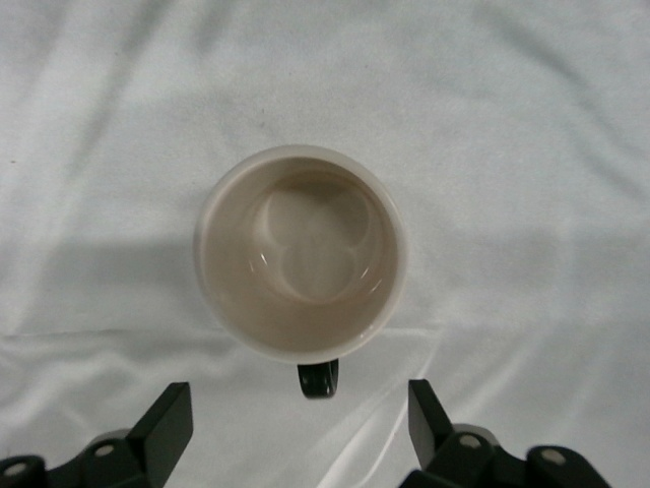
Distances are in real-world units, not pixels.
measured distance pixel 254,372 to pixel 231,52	20.6 cm
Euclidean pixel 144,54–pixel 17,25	8.8 cm
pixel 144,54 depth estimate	24.8 cm
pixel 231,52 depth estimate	24.3 cm
